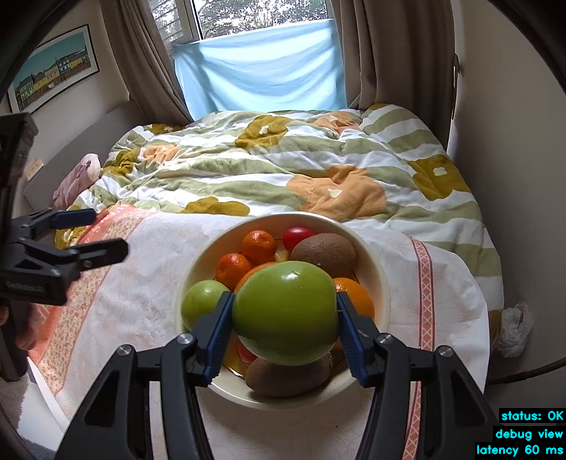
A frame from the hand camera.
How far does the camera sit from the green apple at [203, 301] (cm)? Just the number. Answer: 16.6
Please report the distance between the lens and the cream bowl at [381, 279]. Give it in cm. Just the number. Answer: 17.6
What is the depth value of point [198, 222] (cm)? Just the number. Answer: 31.9
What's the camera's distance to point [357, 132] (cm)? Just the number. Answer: 76.5
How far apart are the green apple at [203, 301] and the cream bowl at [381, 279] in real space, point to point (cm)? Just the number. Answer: 15.4
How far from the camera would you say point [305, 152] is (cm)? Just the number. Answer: 67.1
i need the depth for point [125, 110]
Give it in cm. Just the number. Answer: 105.2
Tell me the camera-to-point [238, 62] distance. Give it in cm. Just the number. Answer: 102.2
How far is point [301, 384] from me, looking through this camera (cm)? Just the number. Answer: 12.4
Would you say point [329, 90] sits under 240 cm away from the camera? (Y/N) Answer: Y
